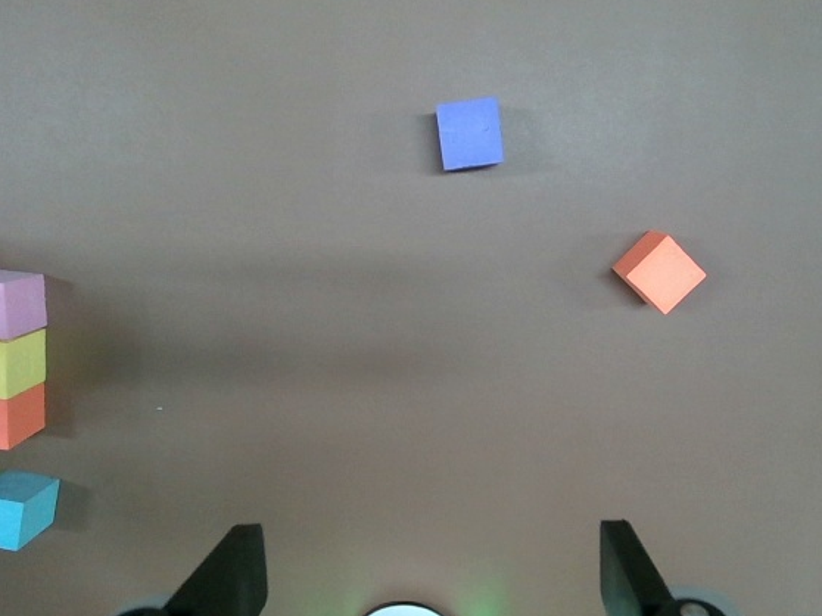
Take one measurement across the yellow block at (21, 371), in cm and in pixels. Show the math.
True size ≈ 6.1 cm
Edges: (21, 336), (21, 391)
Apparent size = 391 - 336 = 55 px
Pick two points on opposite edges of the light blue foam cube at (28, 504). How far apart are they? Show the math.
True size ≈ 7.7 cm
Edges: (28, 473), (28, 541)
Apparent size = 541 - 473 = 68 px
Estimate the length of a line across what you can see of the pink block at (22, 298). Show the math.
True size ≈ 6.5 cm
Edges: (22, 273), (22, 335)
Apparent size = 335 - 273 = 62 px
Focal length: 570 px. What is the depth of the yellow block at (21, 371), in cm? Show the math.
Distance = focal length * true size / apparent size = 570 * 6.1 / 55 = 63.2 cm
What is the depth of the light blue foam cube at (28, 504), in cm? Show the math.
Distance = focal length * true size / apparent size = 570 * 7.7 / 68 = 64.5 cm
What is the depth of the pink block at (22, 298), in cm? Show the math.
Distance = focal length * true size / apparent size = 570 * 6.5 / 62 = 59.8 cm
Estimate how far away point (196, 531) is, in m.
0.706
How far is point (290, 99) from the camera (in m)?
0.588
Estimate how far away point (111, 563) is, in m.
0.714
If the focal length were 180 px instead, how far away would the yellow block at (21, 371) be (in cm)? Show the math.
Distance = focal length * true size / apparent size = 180 * 6.1 / 55 = 20.0 cm
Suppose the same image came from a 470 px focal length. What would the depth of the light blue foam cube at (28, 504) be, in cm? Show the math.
Distance = focal length * true size / apparent size = 470 * 7.7 / 68 = 53.2 cm
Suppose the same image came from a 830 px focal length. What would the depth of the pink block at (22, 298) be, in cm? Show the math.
Distance = focal length * true size / apparent size = 830 * 6.5 / 62 = 87.0 cm
